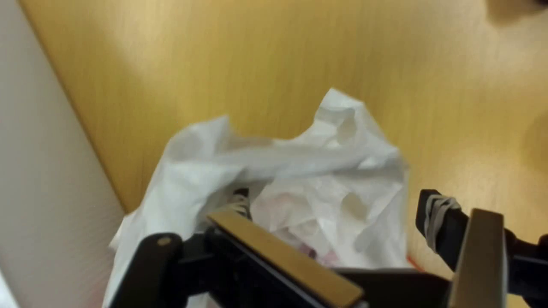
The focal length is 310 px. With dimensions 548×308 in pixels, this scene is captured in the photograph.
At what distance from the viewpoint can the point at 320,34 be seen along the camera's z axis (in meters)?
0.322

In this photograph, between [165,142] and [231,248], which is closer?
[231,248]

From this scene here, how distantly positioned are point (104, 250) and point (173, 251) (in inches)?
10.52

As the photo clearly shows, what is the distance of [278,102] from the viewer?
0.334 metres

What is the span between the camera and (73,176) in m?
0.318

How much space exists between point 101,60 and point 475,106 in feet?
1.322

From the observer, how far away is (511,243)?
116 millimetres

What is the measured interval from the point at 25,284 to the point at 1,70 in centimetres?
19.6

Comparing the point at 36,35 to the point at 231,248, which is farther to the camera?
the point at 36,35

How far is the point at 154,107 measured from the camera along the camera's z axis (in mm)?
355

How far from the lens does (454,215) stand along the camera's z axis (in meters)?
0.132

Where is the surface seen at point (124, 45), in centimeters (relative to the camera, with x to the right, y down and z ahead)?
(-17.0, -12.4, 35.4)

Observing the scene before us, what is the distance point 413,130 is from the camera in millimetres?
317

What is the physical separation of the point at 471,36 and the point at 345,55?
11.9cm

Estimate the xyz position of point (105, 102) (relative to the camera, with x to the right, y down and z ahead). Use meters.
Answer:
(-0.196, -0.062, 0.363)

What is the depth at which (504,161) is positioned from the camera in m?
0.308

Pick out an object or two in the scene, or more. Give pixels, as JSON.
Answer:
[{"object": "bag", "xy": [295, 164]}]

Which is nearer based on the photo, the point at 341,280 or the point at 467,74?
the point at 341,280
